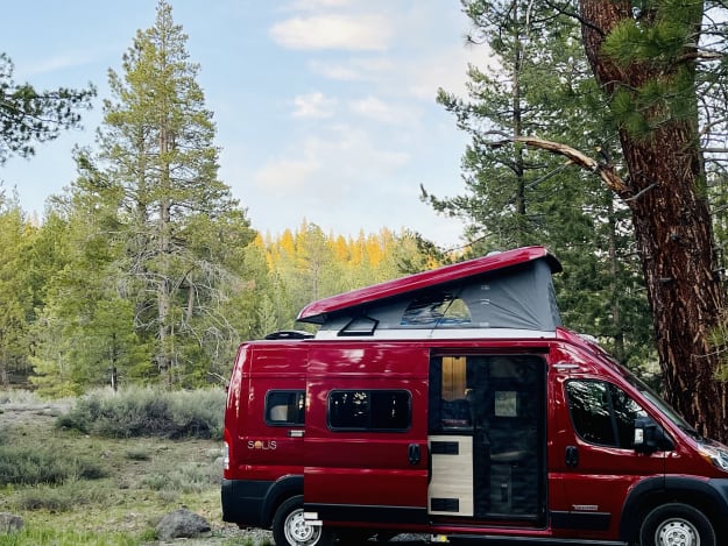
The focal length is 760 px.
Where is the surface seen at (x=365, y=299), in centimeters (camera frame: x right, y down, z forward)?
(1, 28, 795)

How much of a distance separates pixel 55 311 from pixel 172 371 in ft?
19.2

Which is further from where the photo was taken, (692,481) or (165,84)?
(165,84)

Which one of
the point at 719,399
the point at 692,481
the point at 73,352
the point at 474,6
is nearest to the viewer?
the point at 692,481

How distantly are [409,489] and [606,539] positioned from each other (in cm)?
186

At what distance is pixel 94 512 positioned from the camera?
1126 centimetres

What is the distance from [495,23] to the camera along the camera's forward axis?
10598mm

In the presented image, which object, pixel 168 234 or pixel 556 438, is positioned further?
pixel 168 234

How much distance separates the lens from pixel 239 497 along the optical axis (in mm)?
7872

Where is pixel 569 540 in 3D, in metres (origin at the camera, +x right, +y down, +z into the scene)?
(1.91, 2.50, 7.08)

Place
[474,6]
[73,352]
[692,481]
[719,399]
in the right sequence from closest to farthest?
[692,481] < [719,399] < [474,6] < [73,352]

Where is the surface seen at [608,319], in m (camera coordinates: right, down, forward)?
(4.95, 0.94, 15.37)

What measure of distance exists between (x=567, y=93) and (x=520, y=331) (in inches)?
115

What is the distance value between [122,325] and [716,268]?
20.1 metres

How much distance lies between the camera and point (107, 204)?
30504mm

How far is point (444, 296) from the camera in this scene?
26.1 feet

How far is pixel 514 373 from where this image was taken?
7774 millimetres

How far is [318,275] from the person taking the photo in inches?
3059

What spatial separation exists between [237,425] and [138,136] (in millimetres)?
25590

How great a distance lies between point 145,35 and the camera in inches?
1250

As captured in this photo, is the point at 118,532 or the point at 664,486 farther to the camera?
the point at 118,532

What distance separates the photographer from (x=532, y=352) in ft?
24.2

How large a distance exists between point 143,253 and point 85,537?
2336 cm
